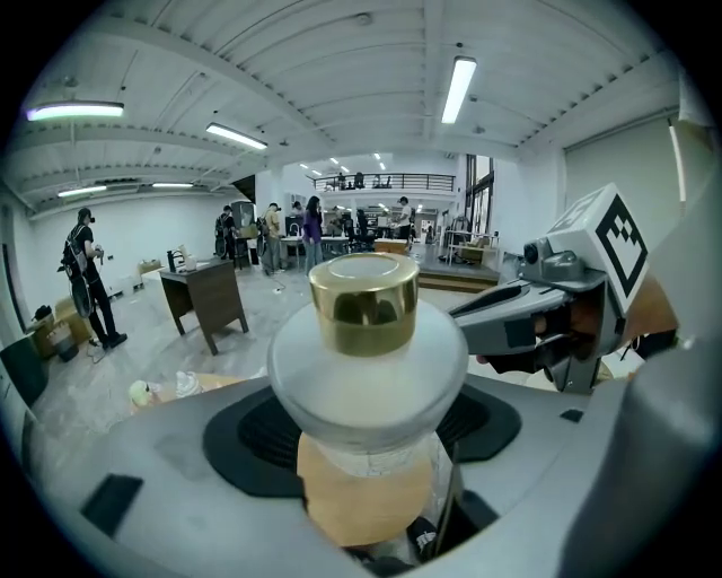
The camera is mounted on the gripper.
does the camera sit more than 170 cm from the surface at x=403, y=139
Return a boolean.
true
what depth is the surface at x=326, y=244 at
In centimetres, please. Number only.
358.0
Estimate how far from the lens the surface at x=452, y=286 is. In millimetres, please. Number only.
2796
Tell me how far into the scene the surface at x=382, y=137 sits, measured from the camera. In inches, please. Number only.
104.7
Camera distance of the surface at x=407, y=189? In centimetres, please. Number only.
617.7
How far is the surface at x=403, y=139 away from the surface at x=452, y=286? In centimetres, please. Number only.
297.0
